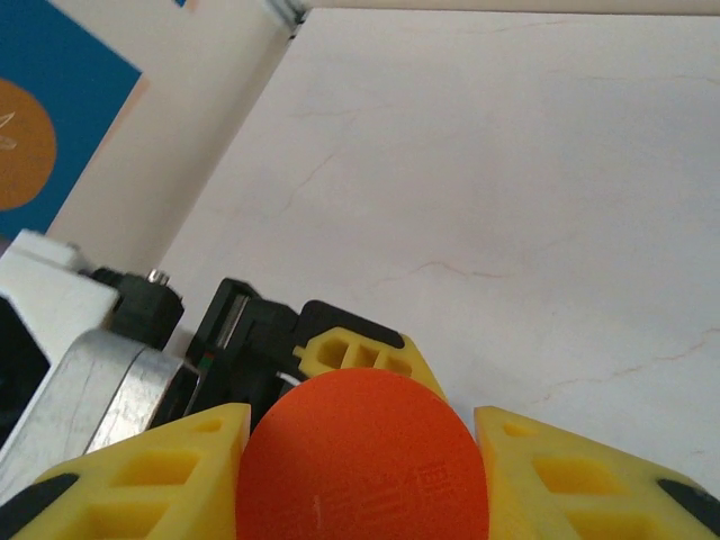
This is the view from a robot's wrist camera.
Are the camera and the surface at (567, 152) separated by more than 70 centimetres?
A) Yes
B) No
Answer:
B
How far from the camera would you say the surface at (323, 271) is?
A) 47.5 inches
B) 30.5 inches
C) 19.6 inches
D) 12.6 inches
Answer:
C
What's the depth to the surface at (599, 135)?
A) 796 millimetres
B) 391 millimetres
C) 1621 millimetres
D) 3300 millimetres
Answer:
B
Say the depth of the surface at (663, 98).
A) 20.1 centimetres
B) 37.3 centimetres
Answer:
B
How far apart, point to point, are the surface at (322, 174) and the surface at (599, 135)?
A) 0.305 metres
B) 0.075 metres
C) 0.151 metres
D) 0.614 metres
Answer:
A
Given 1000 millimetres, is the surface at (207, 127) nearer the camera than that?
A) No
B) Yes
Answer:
B
